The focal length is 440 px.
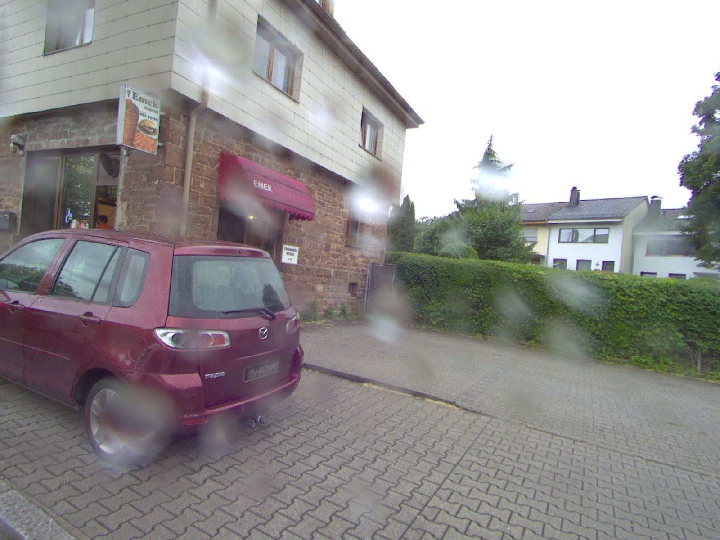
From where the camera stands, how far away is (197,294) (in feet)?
10.4

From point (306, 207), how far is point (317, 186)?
1.91m

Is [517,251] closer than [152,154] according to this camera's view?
No

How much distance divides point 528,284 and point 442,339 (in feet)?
9.33

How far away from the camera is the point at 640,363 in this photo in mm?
10559

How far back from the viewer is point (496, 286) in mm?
12195

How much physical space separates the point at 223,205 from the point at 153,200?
1.63 meters

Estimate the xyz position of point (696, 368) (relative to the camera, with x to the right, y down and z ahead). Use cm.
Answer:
(761, 215, 1025)

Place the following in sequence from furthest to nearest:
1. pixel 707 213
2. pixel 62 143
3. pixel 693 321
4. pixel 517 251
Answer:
pixel 707 213
pixel 517 251
pixel 693 321
pixel 62 143

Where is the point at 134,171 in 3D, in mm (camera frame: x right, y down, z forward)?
(-3953, -1662, 7700)

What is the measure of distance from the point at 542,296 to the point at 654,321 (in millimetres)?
2455

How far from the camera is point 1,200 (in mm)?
9814

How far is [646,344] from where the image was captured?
10.6 m

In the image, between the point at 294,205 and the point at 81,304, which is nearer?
the point at 81,304

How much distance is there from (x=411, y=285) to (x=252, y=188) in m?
6.52

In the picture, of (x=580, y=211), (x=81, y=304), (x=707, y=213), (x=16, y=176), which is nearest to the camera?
(x=81, y=304)

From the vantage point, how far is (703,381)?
9597 millimetres

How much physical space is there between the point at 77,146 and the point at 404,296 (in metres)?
8.93

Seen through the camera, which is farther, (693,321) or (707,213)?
(707,213)

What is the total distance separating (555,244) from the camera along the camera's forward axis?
40855 millimetres

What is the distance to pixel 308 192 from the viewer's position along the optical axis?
10185 millimetres

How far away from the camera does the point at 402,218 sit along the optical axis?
39980 mm

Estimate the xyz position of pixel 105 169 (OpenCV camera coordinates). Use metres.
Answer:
(-4.81, -1.82, 8.30)
